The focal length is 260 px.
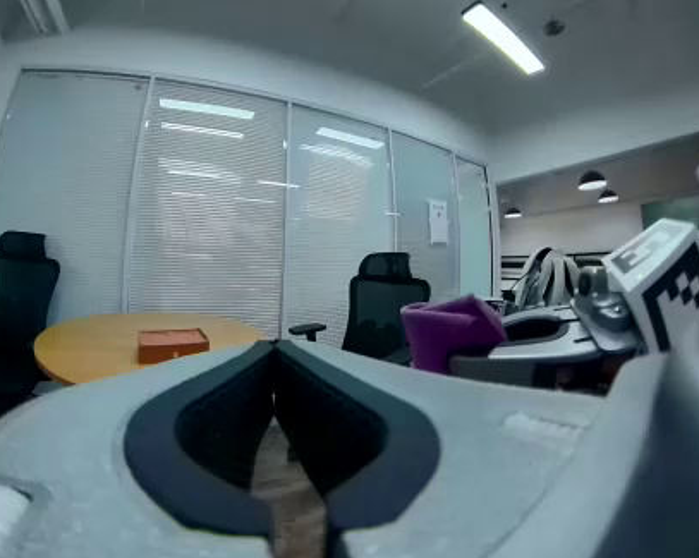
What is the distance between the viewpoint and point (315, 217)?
80.61 inches

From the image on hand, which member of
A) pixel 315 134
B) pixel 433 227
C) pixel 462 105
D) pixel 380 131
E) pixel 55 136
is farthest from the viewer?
pixel 462 105

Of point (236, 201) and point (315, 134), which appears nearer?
point (236, 201)

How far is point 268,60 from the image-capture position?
65.44 inches

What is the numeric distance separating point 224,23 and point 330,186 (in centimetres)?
180.1

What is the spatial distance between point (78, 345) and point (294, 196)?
5.533ft

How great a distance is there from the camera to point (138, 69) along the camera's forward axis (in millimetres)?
1055

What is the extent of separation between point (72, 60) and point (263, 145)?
1.712 metres

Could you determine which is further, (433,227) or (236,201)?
(433,227)

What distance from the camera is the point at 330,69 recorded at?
2031 millimetres

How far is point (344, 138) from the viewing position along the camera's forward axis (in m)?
2.169

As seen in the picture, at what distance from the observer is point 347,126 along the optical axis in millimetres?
2186

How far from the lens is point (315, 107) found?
194.9 cm

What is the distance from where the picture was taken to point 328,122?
6.772 ft

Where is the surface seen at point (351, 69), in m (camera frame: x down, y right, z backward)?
(-2.132, 0.135, -2.172)

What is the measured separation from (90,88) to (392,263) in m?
2.467

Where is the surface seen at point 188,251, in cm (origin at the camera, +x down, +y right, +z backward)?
(-14.6, -106.6, -151.1)

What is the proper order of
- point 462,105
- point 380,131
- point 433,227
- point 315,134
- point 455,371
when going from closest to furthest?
point 455,371 → point 315,134 → point 380,131 → point 433,227 → point 462,105

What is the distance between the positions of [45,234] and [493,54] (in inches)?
199.00

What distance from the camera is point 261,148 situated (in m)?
1.729

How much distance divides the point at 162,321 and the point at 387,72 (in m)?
3.284

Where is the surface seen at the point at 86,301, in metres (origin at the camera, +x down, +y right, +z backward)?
(0.255, -1.638, -1.164)

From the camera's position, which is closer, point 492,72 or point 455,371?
point 455,371
